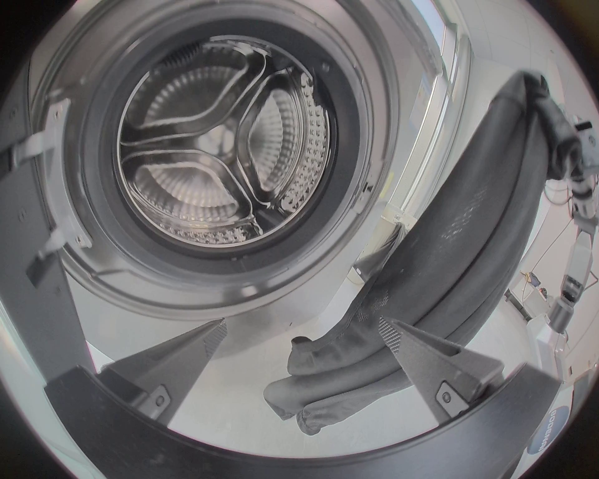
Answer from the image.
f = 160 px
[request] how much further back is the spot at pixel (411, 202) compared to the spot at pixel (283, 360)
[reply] 49.1 inches.
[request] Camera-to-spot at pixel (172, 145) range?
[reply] 10.7 inches.
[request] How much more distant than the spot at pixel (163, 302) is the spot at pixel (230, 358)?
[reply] 7.6 inches.
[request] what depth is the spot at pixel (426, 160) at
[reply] 55.7 inches.
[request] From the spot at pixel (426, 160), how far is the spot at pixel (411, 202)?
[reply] 20.5 inches.
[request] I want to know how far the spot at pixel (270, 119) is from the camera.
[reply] 14.7 inches.
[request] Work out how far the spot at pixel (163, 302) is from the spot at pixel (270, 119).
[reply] 18.5 inches.
